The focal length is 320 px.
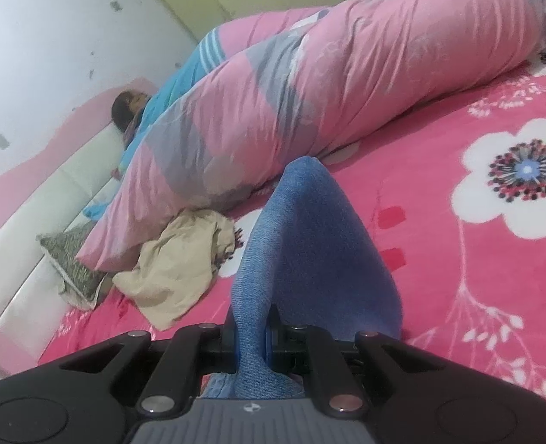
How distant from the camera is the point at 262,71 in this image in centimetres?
58.3

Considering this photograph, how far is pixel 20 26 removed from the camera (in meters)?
1.001

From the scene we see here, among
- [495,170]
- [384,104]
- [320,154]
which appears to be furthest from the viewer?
[320,154]

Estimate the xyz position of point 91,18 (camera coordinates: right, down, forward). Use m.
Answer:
(-1.015, -1.193, 1.363)

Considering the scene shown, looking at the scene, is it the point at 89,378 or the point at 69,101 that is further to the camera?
the point at 69,101

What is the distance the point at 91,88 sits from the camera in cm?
131.3

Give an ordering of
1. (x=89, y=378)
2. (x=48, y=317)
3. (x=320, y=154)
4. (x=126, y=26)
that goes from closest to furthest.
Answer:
(x=89, y=378), (x=320, y=154), (x=48, y=317), (x=126, y=26)

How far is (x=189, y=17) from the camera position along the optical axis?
189.4 centimetres

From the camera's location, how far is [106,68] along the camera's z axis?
1407 millimetres

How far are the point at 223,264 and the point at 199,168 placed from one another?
0.208 metres

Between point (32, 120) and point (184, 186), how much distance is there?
0.972m

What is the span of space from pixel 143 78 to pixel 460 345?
1866 mm

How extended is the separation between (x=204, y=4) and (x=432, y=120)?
1.923 metres

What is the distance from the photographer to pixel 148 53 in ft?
5.445

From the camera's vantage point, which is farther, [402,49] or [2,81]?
[2,81]

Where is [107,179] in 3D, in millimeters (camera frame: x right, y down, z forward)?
(-677, -182, 1199)

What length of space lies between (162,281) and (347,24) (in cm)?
62.6

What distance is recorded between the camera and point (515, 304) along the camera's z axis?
0.249m

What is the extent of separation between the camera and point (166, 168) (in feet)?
2.180

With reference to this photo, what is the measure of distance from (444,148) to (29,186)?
1.284m

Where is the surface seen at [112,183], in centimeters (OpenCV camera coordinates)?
(-65.5, -16.3, 120.3)

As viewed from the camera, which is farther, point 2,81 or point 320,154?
point 2,81

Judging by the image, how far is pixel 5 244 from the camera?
0.815 metres
